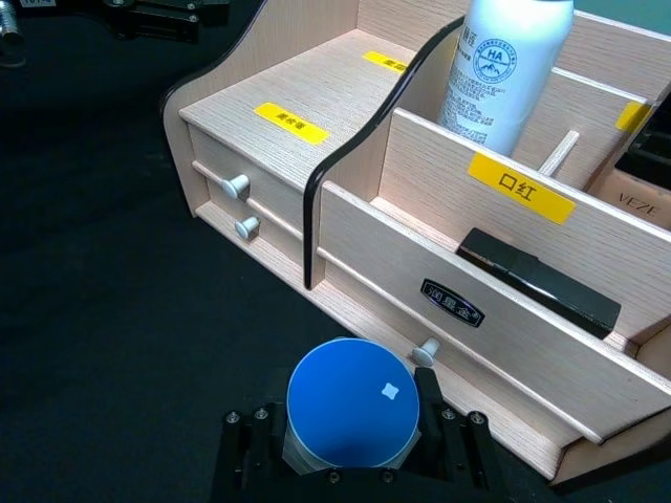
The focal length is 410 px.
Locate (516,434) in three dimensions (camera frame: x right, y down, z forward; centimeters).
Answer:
(9.2, 9.2, 20.6)

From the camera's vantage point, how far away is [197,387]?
219 millimetres

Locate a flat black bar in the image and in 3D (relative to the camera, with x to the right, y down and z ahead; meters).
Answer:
[535, 277], at (0.097, 0.012, 0.197)

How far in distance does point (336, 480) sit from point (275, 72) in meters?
0.25

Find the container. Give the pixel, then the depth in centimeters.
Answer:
(353, 400), 16.4 centimeters

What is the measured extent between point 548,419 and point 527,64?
16.0 cm

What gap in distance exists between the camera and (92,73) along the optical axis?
422 mm

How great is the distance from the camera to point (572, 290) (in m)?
0.19

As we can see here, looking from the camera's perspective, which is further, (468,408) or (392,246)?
(468,408)

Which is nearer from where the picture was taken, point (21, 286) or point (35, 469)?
point (35, 469)

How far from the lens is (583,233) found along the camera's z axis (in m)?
0.18

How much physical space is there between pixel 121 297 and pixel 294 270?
0.11 meters

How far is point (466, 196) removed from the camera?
21.2cm

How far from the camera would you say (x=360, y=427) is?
0.518 feet

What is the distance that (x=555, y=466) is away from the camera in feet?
0.65

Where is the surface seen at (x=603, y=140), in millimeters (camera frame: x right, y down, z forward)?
(139, -57, 210)

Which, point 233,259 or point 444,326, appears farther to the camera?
point 233,259

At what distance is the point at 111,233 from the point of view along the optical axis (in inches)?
11.22

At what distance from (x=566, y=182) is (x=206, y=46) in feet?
1.38
